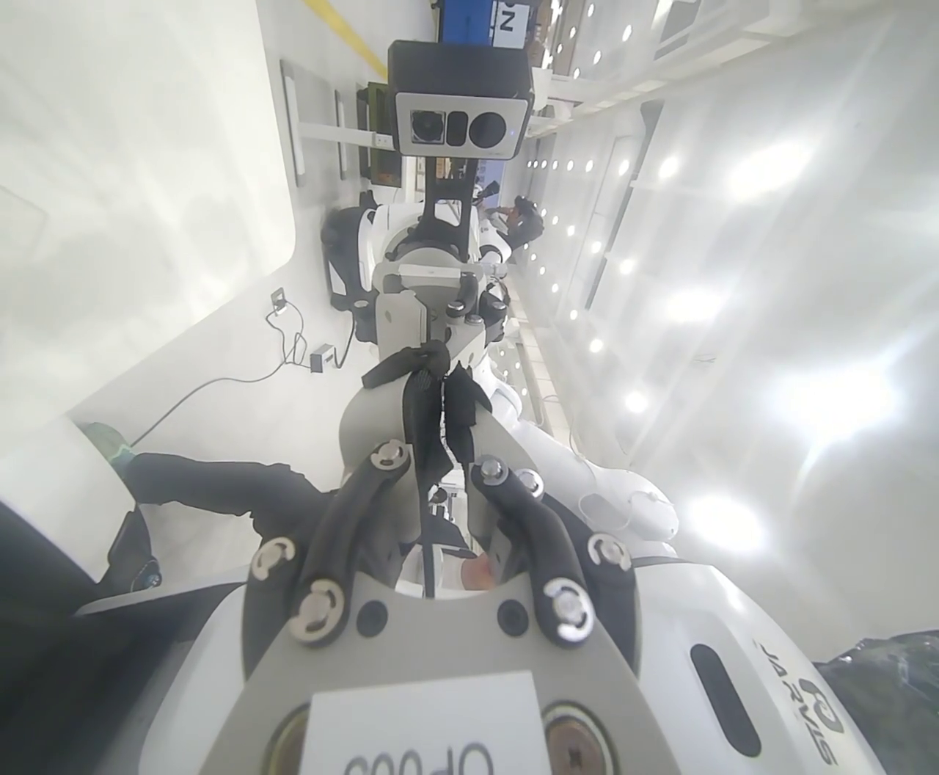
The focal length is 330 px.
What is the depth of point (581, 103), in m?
5.490
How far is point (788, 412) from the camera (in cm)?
337.8
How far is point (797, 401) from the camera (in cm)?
330.8
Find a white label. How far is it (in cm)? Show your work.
Position in the image: (480, 725)
Edges: (308, 723), (541, 723)
Span in the image = 541 - 308 = 233 px
True span ≈ 3.3 cm
Depth = focal length × true span / span in the image = 330 × 3.3 / 233 = 4.7 cm
